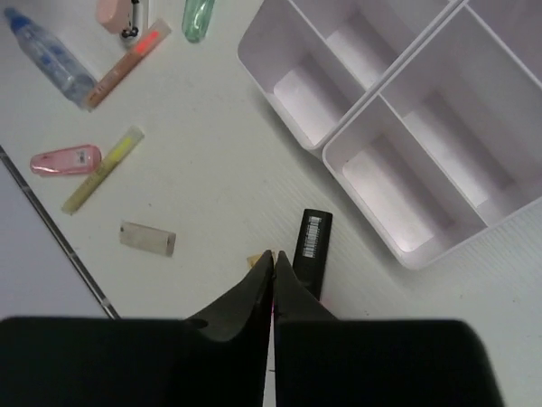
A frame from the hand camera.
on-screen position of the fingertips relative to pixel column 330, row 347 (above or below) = above
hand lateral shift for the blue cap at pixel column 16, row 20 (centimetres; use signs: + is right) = -27.5
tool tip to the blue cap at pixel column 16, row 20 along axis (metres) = 0.302
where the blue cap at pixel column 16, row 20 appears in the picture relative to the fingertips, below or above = above
